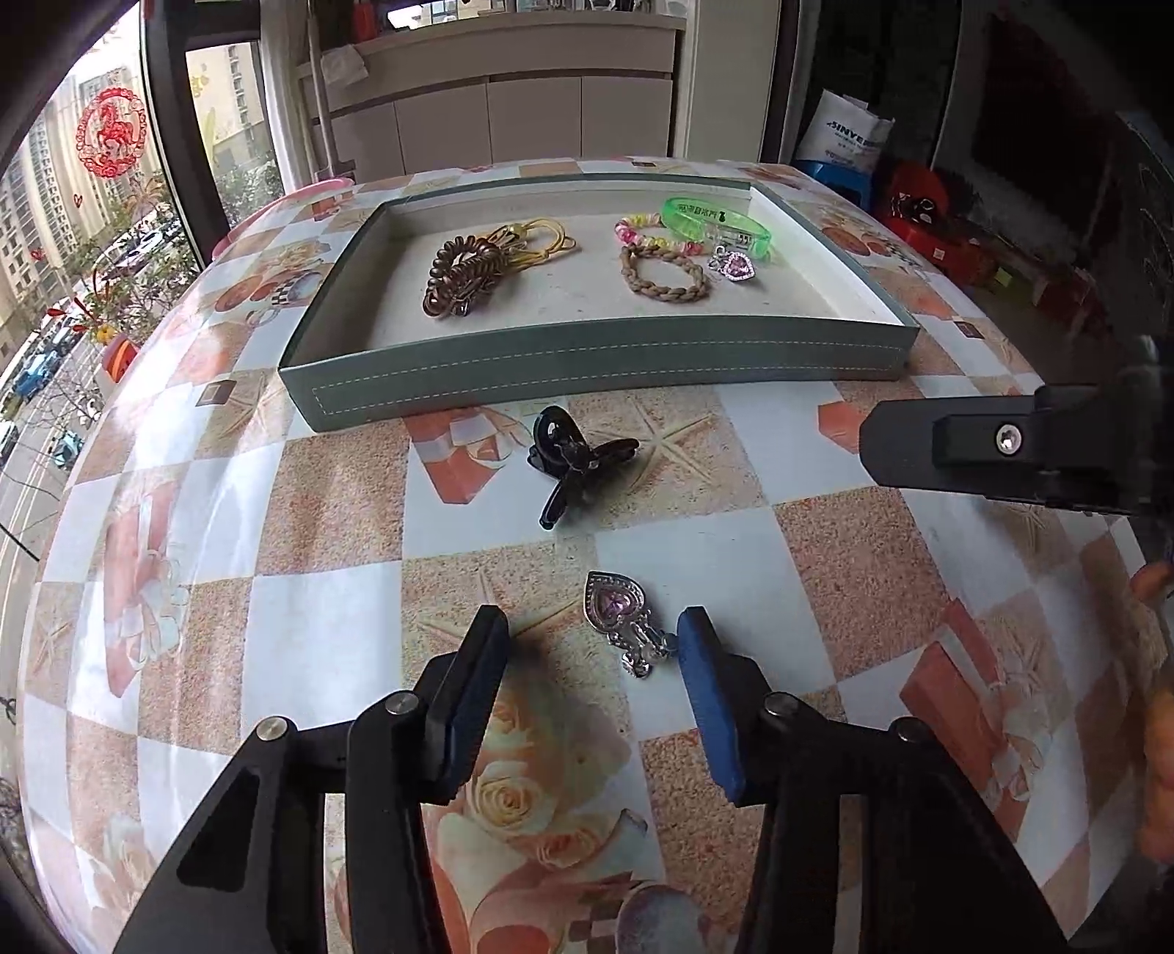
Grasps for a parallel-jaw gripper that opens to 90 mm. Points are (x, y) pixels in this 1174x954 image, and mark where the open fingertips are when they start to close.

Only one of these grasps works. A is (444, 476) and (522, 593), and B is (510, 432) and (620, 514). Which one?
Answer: B

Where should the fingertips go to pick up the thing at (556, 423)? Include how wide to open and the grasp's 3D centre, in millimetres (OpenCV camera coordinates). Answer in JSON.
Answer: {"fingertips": [[521, 432], [619, 506]], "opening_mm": 46, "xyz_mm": [-9, -12, 153]}

